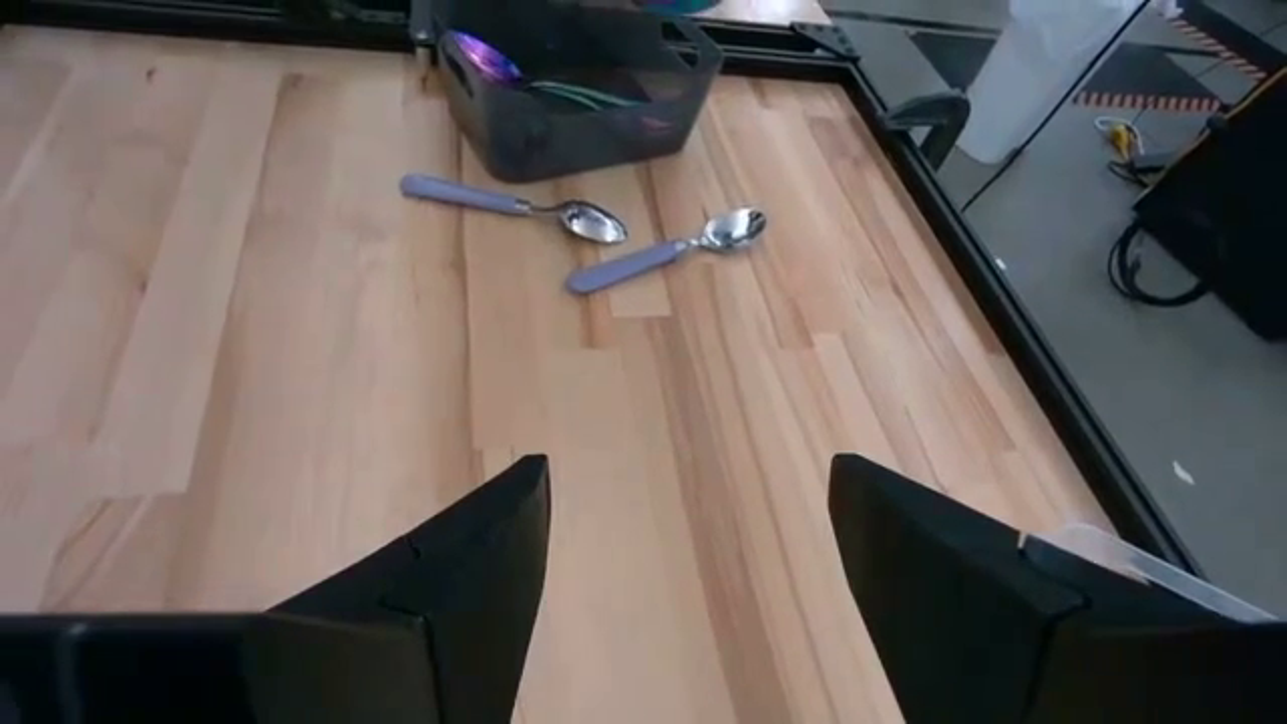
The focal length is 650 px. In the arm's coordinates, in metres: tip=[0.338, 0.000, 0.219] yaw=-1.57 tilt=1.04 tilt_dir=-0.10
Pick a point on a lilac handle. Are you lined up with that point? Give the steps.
Lilac handle: pixel (624, 268)
Spot straight below the gripper: below the picture
Gap right in the picture: about 0.013 m
Gap up in the picture: about 0.289 m
Picture right, in the arm's axes = (cos(yaw), sin(yaw)) = (cos(-1.57), sin(-1.57)) = (0.001, -1.000)
Picture up, in the arm's axes = (-sin(yaw), cos(yaw)) = (1.000, 0.001)
Move = gap right * picture right + gap up * picture up = 0.013 * (0.001, -1.000) + 0.289 * (1.000, 0.001) = (0.289, -0.013) m
Goal = tip + move = (0.338, 0.000) + (0.289, -0.013) = (0.627, -0.013) m
Length of the move = sqrt(0.289^2 + (-0.013)^2) = 0.289 m
Lined up (within 0.02 m)? 0.289 >= 0.02, so no
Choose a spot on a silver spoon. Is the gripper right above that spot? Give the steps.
Silver spoon: pixel (734, 228)
Spot straight below the gripper: below the picture
Gap right in the picture: about 0.098 m
Gap up in the picture: about 0.347 m
Picture right, in the arm's axes = (cos(yaw), sin(yaw)) = (cos(-1.57), sin(-1.57)) = (0.001, -1.000)
Picture up, in the arm's axes = (-sin(yaw), cos(yaw)) = (1.000, 0.001)
Move = gap right * picture right + gap up * picture up = 0.098 * (0.001, -1.000) + 0.347 * (1.000, 0.001) = (0.347, -0.098) m
Goal = tip + move = (0.338, 0.000) + (0.347, -0.098) = (0.685, -0.098) m
Length of the move = sqrt(0.347^2 + (-0.098)^2) = 0.361 m
Lined up (within 0.02 m)? 0.361 >= 0.02, so no
